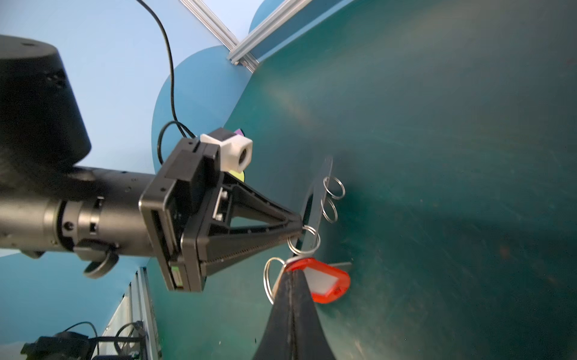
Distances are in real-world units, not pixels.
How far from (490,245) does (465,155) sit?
6.6 cm

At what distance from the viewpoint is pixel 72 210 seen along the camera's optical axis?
124mm

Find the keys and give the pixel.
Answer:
(326,282)

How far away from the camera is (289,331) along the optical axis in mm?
62

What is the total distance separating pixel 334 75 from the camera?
356mm

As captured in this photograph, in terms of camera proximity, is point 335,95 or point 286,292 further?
point 335,95

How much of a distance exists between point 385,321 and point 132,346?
0.451m

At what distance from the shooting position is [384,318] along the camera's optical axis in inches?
5.87

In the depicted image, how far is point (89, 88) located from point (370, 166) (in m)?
0.692

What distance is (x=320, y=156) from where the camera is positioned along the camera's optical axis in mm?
283

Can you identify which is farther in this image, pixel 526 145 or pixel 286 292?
pixel 526 145

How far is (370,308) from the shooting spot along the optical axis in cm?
15.8

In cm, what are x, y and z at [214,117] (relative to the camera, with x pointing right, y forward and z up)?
(-26.3, 70.2, 15.4)

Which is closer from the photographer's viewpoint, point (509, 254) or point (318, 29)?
point (509, 254)

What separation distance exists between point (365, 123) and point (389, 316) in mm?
187

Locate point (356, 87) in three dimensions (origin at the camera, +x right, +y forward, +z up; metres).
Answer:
(0.097, 0.299, 0.107)

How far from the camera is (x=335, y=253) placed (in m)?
0.199

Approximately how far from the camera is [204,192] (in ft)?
0.483
